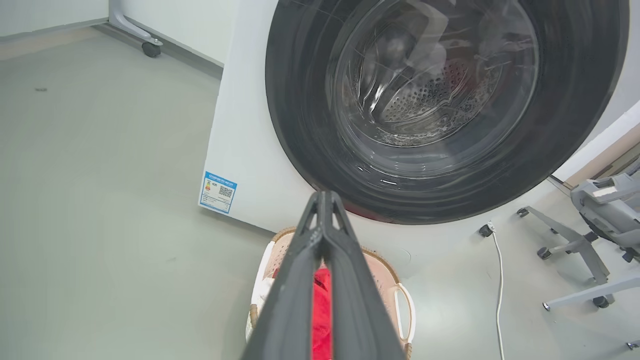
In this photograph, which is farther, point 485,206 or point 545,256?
point 545,256

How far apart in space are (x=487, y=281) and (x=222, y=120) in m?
1.093

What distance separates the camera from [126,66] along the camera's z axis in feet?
2.802

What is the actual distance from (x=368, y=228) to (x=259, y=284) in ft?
0.900

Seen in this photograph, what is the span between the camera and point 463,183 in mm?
448

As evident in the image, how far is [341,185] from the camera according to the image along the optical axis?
45.2cm

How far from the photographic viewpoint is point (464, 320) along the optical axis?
2.464 feet

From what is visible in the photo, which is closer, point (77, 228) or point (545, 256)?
point (77, 228)

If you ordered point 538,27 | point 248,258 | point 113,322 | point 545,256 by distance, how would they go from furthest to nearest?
point 545,256, point 248,258, point 113,322, point 538,27

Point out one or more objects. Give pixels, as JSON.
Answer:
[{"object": "grey office chair", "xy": [605, 200]}]

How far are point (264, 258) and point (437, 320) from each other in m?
0.582

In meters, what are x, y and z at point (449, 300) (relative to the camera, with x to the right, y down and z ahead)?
(0.416, 0.356, 0.778)

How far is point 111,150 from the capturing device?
1.971ft

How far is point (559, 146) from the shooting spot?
36.8cm

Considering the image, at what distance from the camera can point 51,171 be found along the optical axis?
0.498 m

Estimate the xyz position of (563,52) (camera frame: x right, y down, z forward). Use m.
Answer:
(0.316, -0.182, 0.298)

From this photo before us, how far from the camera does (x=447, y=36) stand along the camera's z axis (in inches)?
13.52

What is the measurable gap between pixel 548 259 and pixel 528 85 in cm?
151.6
